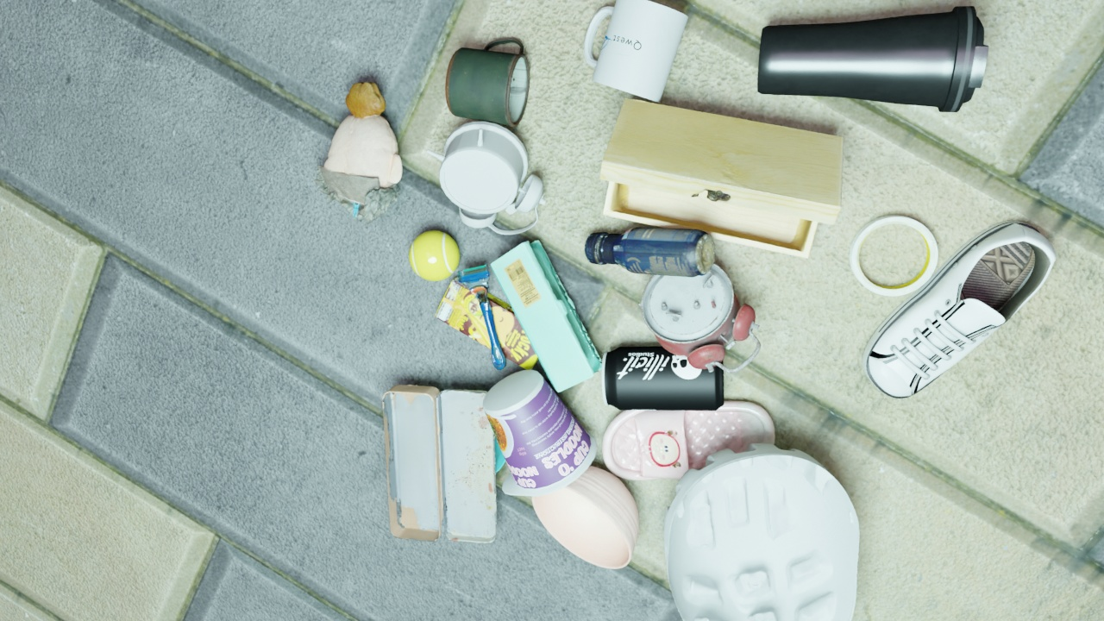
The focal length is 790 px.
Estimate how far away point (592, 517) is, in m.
1.000
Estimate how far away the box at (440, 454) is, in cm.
105.6
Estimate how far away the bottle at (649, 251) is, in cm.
94.2
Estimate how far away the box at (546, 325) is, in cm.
98.1
